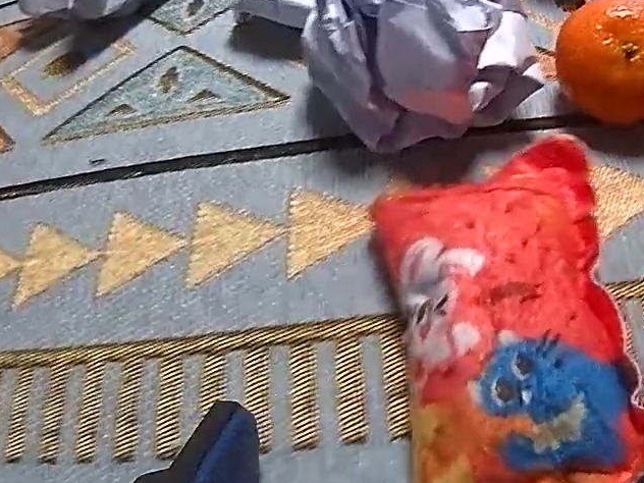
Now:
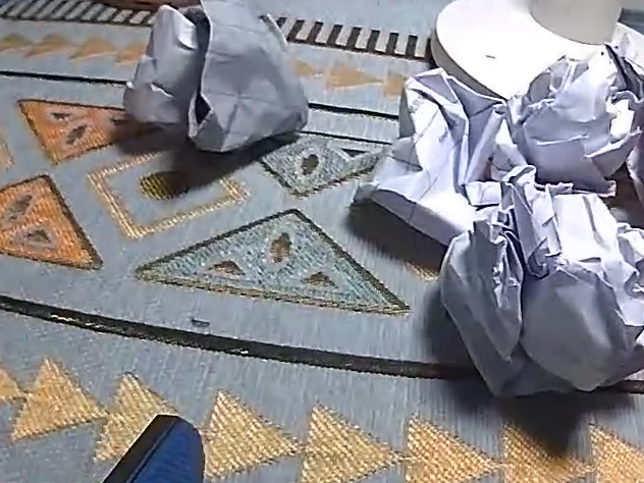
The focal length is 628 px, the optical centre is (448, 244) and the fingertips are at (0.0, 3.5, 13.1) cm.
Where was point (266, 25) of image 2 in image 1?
out of view
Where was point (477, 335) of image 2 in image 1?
[343, 97]
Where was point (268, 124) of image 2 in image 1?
out of view
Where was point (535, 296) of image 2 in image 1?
[378, 36]
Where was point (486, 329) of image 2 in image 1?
[346, 86]
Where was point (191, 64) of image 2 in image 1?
out of view
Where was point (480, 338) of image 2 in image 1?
[346, 99]
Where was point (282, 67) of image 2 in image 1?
out of view
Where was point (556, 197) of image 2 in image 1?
out of view
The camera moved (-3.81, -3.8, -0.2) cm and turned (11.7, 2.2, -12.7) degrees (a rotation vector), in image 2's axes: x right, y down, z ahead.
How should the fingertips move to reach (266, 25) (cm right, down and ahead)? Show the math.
In image 1: out of view, so can't triangulate
Depth by eye ≈ 23.4 cm
Right of the camera ≈ -7.3 cm
Down from the camera ≈ -8.8 cm
Offset = (right, down, depth) - fingertips = (-7.3, -8.8, 23.4) - (0.0, 3.5, 13.1) = (-7.3, -12.3, 10.3) cm
Between the fingers? no
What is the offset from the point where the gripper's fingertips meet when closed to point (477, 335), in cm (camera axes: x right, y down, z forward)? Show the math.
In image 1: (343, 97)
Lens distortion: small
Corrected for the turn = (343, 97) rotated by (-11.7, -2.2, 12.7) degrees = (342, 205)
Disparity in x = 342 - 477 = -135 px
Pixels from centre = 342 - 448 = -106 px
Depth = (focal length * move right - pixels from centre * move ahead) / disparity = (628 * (-3.81) - (-106) * (-0.2)) / (-135) = (-2392.68 - 21.2) / (-135) = -2413.88 / (-135) = 17.9 cm
Right of the camera = (x - centre x) * depth / focal length = (477 - 448) * 17.9 / 628 = 0.8 cm
Down from the camera = (y - centre y) * depth / focal length = (335 - 244) * 17.9 / 628 = 2.6 cm
Offset = (right, down, depth) - fingertips = (0.8, 2.6, 17.9) - (0.0, 3.5, 13.1) = (0.8, -0.9, 4.8) cm
Between the fingers? no
